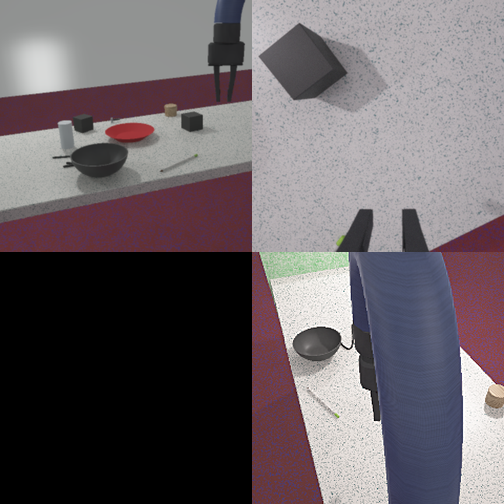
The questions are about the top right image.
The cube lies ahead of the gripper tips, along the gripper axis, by 73 mm.
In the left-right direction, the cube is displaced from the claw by 85 mm left.
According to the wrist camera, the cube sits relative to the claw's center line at 114 mm up.
